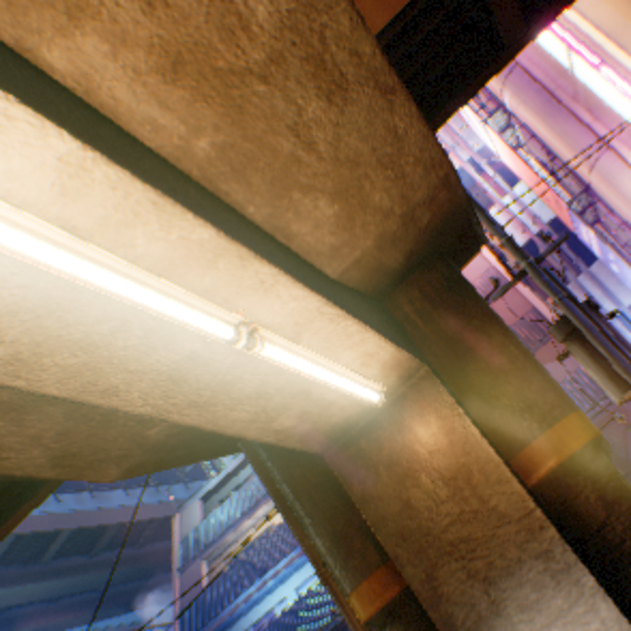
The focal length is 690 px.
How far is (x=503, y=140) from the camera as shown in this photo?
23947 mm

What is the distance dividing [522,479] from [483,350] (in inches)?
57.0

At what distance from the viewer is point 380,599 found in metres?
6.99

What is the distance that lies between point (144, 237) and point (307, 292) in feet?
4.80

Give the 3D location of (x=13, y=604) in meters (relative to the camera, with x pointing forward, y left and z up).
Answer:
(43.06, 18.01, -17.74)

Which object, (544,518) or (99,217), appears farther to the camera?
(544,518)

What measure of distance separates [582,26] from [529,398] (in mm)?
19143

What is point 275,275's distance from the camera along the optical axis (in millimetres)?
4776

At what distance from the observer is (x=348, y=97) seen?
15.9ft

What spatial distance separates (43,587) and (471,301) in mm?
43724

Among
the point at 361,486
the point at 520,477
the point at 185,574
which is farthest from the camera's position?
the point at 185,574

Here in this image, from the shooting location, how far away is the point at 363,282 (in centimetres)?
697

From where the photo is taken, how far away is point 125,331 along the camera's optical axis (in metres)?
4.42

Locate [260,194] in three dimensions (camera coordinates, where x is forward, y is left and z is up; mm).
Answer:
(5083, 348, 829)

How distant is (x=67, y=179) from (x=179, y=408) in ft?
7.53

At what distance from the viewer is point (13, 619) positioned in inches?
1816

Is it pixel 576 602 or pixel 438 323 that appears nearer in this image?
pixel 576 602

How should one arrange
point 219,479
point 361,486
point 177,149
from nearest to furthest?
point 177,149, point 361,486, point 219,479

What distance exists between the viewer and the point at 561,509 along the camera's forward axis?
21.0 ft

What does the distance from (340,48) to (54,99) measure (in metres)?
1.82

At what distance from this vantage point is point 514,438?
6.78 m

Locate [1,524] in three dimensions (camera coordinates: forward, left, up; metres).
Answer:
(10.84, 4.65, -3.22)

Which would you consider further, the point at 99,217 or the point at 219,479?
the point at 219,479
